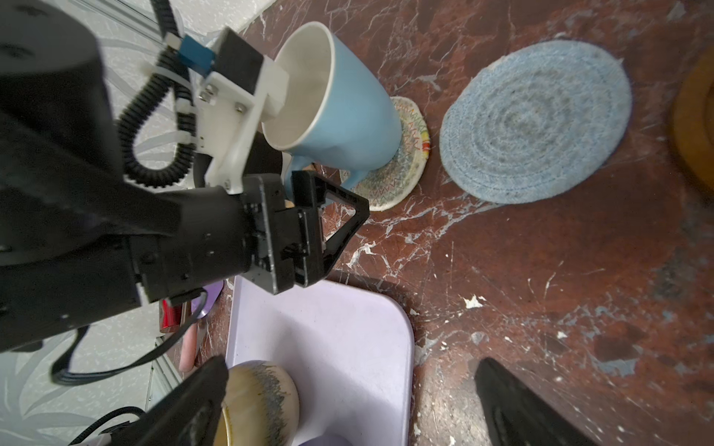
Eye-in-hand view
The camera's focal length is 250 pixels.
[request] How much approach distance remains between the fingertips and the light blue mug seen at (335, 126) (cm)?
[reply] 11.9 centimeters
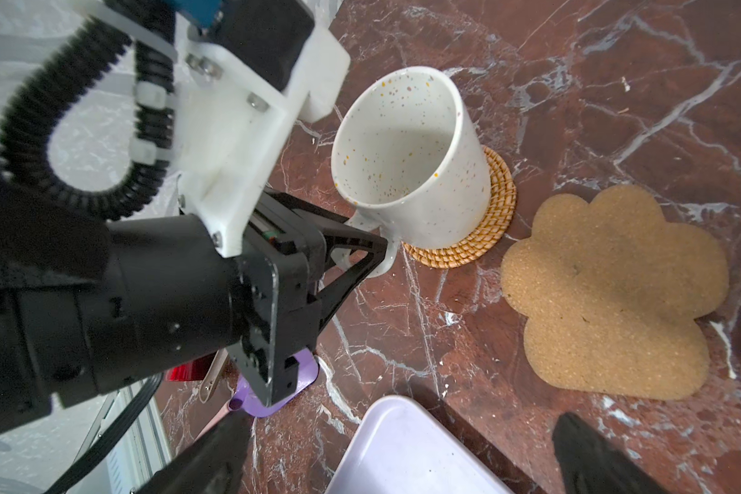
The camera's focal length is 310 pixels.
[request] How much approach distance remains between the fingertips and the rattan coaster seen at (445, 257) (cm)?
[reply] 15.9 centimeters
